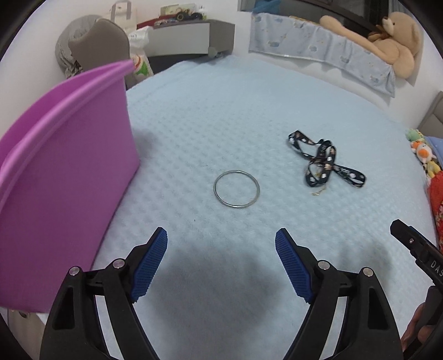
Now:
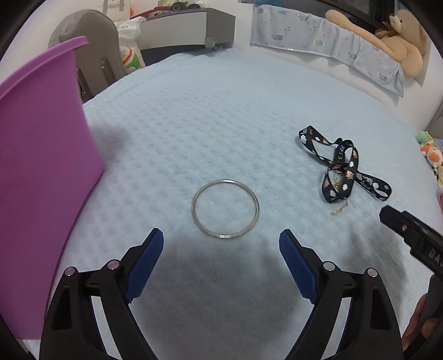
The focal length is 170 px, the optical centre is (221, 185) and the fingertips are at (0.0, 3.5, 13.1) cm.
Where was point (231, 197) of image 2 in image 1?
[240, 181]
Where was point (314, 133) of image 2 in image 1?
[300, 136]
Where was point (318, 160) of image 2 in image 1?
[303, 157]
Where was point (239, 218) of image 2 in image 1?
[246, 195]
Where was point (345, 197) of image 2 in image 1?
[323, 183]
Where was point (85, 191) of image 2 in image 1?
[126, 181]
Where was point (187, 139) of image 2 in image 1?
[204, 142]
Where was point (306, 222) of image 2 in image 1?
[293, 199]
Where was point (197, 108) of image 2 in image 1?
[208, 116]
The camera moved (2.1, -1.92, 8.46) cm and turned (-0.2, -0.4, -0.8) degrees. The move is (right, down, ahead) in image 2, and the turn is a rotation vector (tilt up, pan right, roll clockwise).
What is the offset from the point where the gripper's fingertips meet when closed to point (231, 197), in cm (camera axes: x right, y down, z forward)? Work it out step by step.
In image 1: (240, 181)
Lens distortion: small
With the camera's turn undone = (240, 181) rotated by (0.2, 0.4, 0.8) degrees = (241, 181)
Disparity in y = 181 - 197 = -16 px
Pixels from centre = 181 - 185 = -4 px
Depth = (focal length · move down - pixels from centre · move ahead) / disparity = (170 · (-1.92) - (-4) · 8.46) / (-16) = (-326.4 - (-33.84)) / (-16) = -292.56 / (-16) = 18.3 cm
Right of the camera = (x - centre x) · depth / focal length = (231 - 221) · 18.3 / 170 = 1.1 cm
Down from the camera = (y - centre y) · depth / focal length = (197 - 185) · 18.3 / 170 = 1.3 cm
Offset = (right, down, depth) - fingertips = (1.1, 1.3, 18.3) - (0.0, 3.5, 13.1) = (1.1, -2.2, 5.2) cm
Between the fingers? no
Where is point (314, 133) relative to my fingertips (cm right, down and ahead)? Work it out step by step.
In image 1: (300, 136)
Lens distortion: too large to triangulate
Depth by eye ≈ 25.4 cm
Right of the camera ≈ 16.0 cm
Down from the camera ≈ -9.0 cm
Offset = (right, down, depth) - fingertips = (16.0, -9.0, 25.4) - (0.0, 3.5, 13.1) = (16.0, -12.5, 12.3) cm
Between the fingers? no
